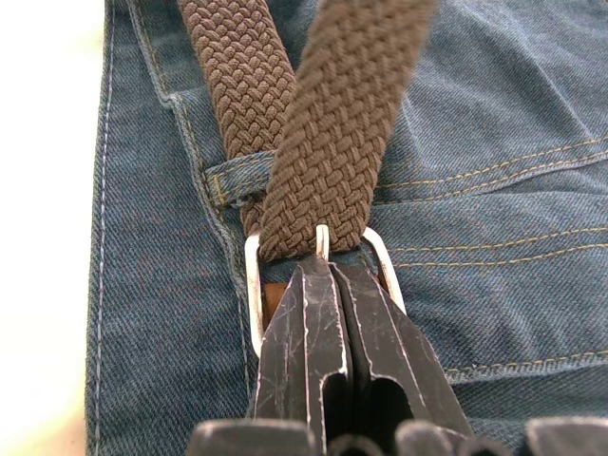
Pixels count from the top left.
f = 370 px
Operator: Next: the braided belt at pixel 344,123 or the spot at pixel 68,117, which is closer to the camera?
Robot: That's the braided belt at pixel 344,123.
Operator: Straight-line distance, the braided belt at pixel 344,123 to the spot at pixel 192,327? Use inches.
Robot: Looks like 2.7 in.
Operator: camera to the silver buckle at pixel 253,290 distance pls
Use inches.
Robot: Somewhere near 4.0 in.
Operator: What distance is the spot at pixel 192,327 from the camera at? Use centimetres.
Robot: The camera is 10.2 cm from the spot at pixel 192,327.
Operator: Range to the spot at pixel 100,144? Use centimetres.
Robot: About 12.6 cm.
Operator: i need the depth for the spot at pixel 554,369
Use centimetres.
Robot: Its depth is about 10.3 cm.
